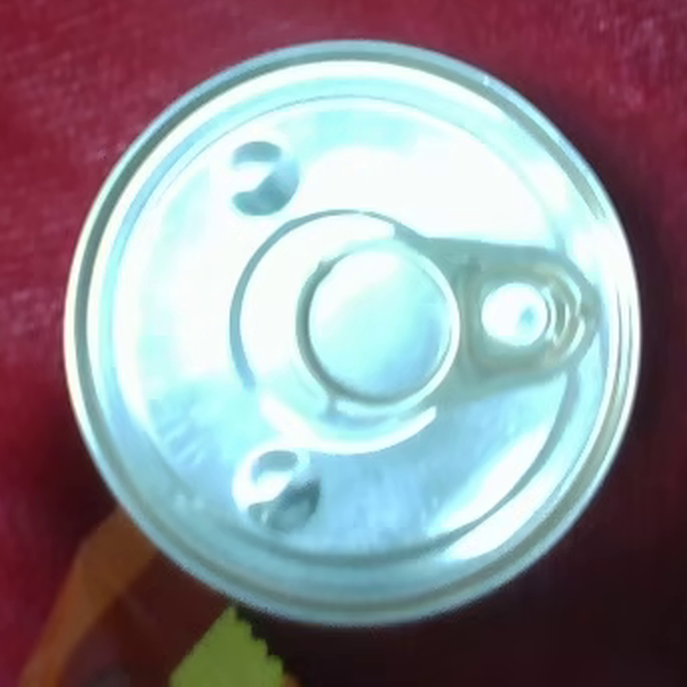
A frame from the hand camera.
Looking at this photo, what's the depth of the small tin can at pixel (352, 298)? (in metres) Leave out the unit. 0.143
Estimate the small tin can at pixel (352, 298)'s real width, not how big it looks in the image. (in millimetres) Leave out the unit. 67
